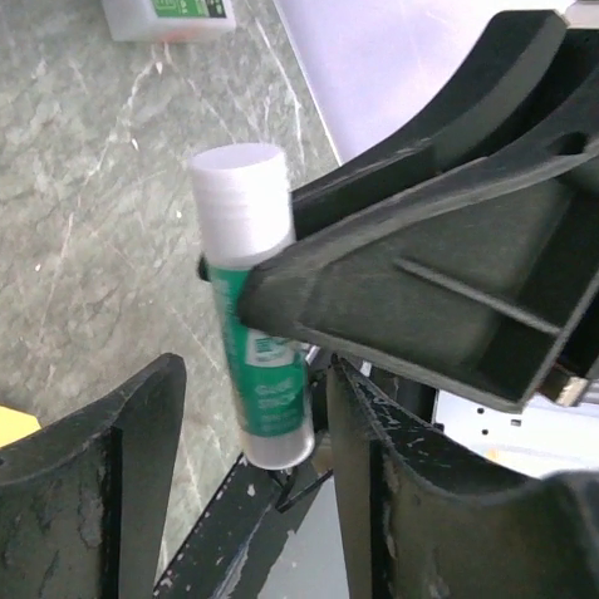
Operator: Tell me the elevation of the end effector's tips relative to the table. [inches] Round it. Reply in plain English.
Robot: To bring its tips level with the table, the hand must descend 10 inches.
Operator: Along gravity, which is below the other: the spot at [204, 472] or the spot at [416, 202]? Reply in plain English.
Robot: The one that's lower is the spot at [204, 472].
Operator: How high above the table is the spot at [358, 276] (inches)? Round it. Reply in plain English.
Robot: The spot at [358, 276] is 11 inches above the table.
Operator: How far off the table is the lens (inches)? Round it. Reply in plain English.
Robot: The lens's height over the table is 14 inches.
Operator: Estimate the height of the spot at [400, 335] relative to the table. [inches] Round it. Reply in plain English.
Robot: Relative to the table, the height of the spot at [400, 335] is 12 inches.
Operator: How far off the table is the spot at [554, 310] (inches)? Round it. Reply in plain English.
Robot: Measured up from the table, the spot at [554, 310] is at 13 inches.
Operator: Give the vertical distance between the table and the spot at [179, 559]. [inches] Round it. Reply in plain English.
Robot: Relative to the table, the height of the spot at [179, 559] is 0 inches.
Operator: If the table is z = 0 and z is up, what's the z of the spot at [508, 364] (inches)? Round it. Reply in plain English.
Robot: Relative to the table, the height of the spot at [508, 364] is 12 inches.
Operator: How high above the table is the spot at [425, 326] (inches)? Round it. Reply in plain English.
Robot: The spot at [425, 326] is 12 inches above the table.
